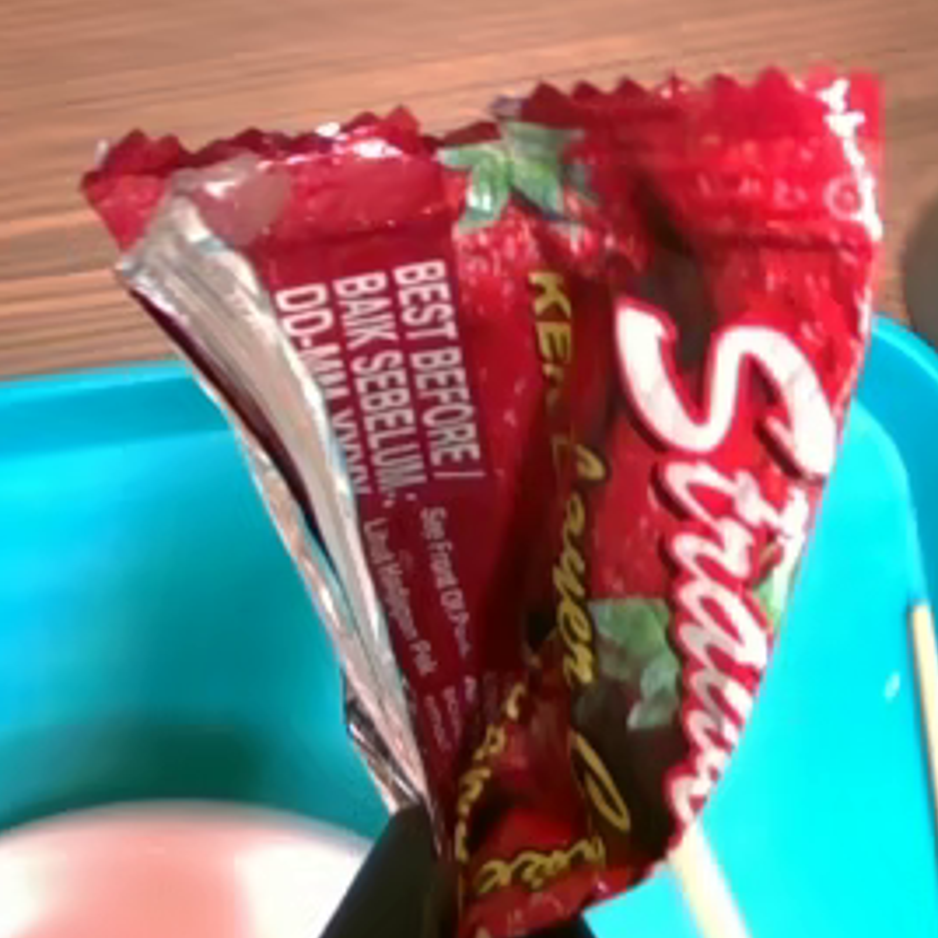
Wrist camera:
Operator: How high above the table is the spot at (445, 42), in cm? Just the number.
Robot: 0.0
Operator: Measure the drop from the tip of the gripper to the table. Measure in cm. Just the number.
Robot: 15.7
